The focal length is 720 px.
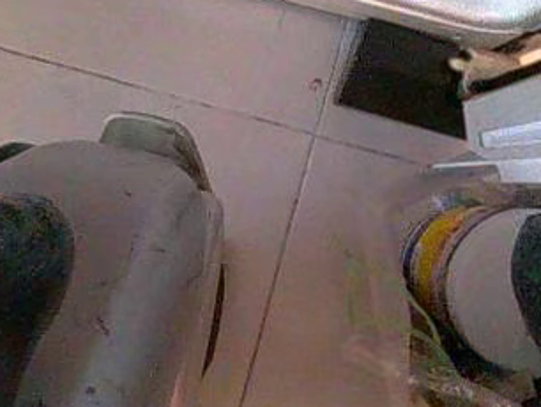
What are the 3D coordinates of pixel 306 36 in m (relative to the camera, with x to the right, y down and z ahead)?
(0.028, -0.129, 0.552)

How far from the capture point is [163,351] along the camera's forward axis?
12.5 centimetres

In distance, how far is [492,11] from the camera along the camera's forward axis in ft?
1.280

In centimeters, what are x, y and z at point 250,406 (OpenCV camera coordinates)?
(-1.7, 16.4, 59.1)

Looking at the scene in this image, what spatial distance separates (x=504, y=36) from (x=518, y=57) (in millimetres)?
14

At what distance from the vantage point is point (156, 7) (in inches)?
21.39

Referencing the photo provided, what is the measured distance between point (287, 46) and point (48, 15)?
185mm

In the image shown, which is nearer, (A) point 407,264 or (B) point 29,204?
(B) point 29,204

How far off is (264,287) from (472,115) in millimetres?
221

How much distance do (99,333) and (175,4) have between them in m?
0.465

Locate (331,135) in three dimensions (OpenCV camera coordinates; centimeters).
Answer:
(4.8, -5.4, 56.7)

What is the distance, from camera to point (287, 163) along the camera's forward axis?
1.876 ft

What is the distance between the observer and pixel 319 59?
0.557 m

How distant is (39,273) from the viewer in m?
0.091

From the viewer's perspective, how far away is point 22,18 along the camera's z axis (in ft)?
1.763

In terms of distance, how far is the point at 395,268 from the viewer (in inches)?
19.84

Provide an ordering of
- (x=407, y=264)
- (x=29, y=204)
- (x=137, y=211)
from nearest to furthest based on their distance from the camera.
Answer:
(x=29, y=204)
(x=137, y=211)
(x=407, y=264)

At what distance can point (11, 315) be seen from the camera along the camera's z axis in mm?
83

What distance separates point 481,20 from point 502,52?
4.3 cm

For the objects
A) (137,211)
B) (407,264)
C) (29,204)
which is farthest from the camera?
(407,264)

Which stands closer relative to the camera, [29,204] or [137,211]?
[29,204]

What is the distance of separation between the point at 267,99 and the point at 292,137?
3.5 centimetres
